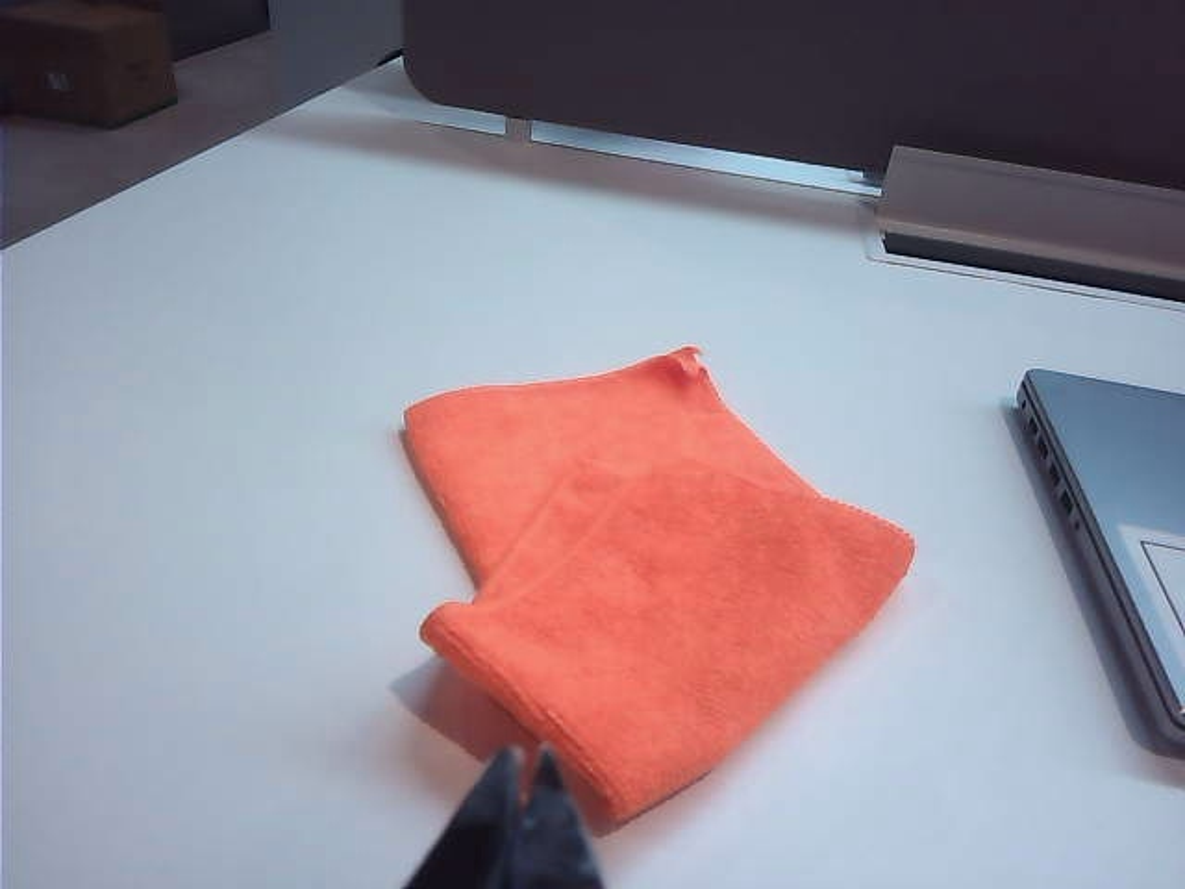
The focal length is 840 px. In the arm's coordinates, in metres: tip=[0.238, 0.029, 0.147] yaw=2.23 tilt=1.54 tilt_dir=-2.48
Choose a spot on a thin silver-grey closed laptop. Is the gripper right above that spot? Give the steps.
Thin silver-grey closed laptop: pixel (1119, 521)
Going straight down, the gripper lands: below the picture
Error right in the picture ≈ 0.223 m
Error up in the picture ≈ 0.219 m
Picture right, in the arm's axes = (cos(yaw), sin(yaw)) = (cos(2.23), sin(2.23)) = (-0.612, 0.790)
Picture up, in the arm's axes = (-sin(yaw), cos(yaw)) = (-0.790, -0.612)
Move = error right * picture right + error up * picture up = 0.223 * (-0.612, 0.790) + 0.219 * (-0.790, -0.612) = (-0.309, 0.042) m
New position = tip + move = (0.238, 0.029) + (-0.309, 0.042) = (-0.071, 0.071) m
Distance to move = sqrt((-0.309)^2 + 0.042^2) = 0.312 m
Lined up (within 0.02 m)? 0.312 >= 0.02, so no
